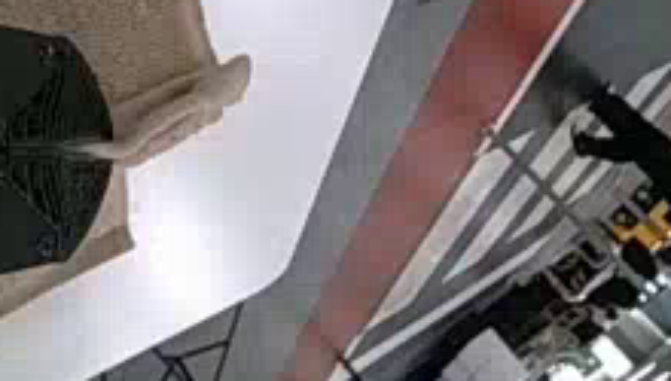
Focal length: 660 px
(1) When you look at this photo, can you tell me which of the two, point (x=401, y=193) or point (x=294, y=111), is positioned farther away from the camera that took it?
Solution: point (x=401, y=193)
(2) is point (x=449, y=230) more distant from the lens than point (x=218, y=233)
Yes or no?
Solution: yes
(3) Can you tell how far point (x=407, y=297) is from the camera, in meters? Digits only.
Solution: 5.61
